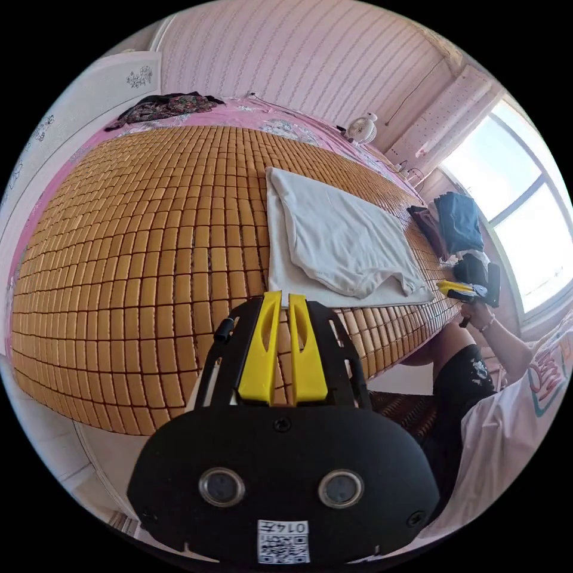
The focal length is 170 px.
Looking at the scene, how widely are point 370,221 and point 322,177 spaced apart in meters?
0.190

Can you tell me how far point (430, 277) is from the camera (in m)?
0.448

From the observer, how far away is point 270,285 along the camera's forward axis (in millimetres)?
221

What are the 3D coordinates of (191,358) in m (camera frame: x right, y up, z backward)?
(-0.105, -0.072, -0.159)

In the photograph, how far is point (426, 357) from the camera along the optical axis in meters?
0.476

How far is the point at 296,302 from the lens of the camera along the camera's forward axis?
11.2 cm

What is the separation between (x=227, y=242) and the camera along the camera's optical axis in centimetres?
22.6

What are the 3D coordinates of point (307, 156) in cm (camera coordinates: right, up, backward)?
(6.9, 46.8, -46.6)

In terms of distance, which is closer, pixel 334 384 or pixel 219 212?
pixel 334 384

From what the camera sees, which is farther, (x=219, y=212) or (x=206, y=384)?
(x=219, y=212)

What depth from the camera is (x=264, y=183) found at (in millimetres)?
311

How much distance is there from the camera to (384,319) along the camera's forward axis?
0.930ft

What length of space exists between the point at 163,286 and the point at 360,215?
17.82 inches

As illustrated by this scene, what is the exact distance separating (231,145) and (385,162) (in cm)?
132.4

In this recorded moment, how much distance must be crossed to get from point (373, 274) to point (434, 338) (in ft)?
1.426

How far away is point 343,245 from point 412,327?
0.238 m

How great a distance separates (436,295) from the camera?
421 mm

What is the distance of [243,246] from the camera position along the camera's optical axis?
0.766 ft

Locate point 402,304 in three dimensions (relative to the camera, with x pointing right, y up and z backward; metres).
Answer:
(0.254, -0.026, -0.321)

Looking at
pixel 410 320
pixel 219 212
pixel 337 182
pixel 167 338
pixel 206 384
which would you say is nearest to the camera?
pixel 206 384

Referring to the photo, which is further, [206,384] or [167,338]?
[167,338]

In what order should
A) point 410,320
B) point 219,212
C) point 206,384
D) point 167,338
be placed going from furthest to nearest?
point 410,320, point 219,212, point 167,338, point 206,384

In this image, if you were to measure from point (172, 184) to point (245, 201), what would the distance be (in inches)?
6.02
